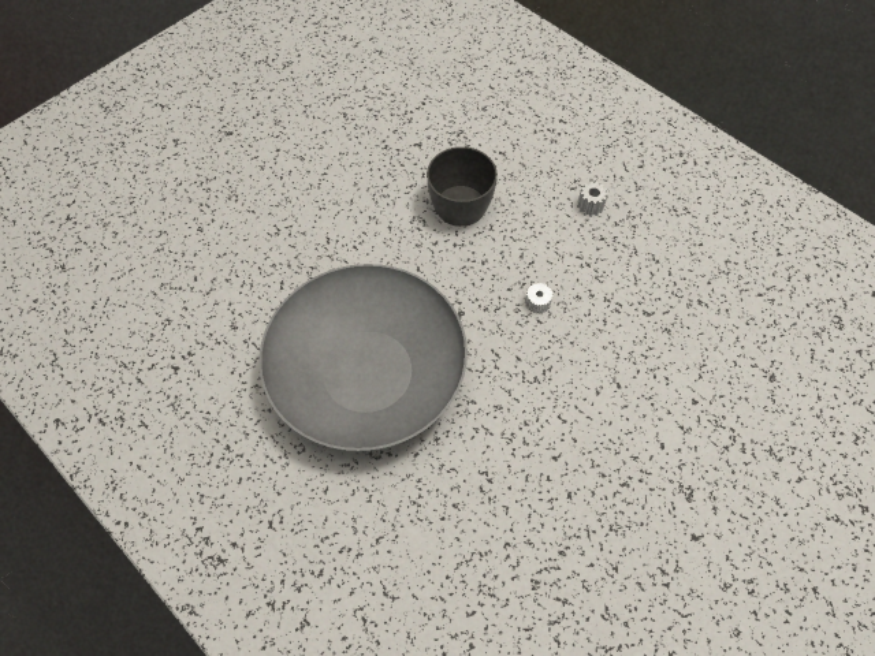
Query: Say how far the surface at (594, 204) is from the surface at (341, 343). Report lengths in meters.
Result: 0.296
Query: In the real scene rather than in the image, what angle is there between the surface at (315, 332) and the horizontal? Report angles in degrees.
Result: 31
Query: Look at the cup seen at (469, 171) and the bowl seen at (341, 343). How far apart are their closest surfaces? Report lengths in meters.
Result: 0.088
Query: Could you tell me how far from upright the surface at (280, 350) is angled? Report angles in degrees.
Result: 47
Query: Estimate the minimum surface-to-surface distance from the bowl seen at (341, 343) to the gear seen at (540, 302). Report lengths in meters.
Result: 0.082
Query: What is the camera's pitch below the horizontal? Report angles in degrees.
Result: 62
